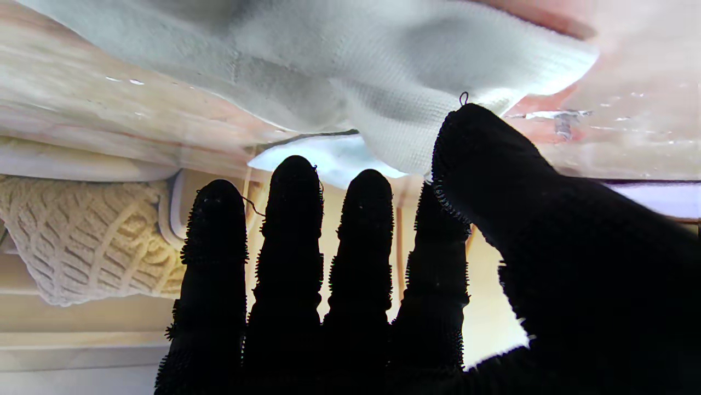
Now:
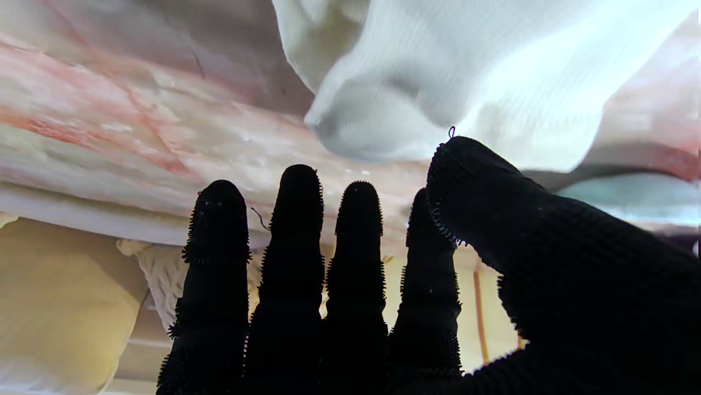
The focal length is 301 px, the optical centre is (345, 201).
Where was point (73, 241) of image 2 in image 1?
out of view
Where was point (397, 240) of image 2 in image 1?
hidden
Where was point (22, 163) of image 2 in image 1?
out of view
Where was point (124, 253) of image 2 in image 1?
out of view
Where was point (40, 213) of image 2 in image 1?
out of view
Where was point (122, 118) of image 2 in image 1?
out of view
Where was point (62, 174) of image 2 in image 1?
out of view
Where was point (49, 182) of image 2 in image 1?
out of view
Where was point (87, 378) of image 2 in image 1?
out of view
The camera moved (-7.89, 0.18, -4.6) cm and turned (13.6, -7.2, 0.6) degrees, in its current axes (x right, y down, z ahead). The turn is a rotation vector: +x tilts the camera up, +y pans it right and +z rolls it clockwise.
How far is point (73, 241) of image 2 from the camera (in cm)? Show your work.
Match in image 1: out of view, so can't triangulate
Depth ≈ 42.2 cm
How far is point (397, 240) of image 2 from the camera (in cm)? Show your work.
Match in image 1: hidden, so can't triangulate
Depth ≈ 35.1 cm
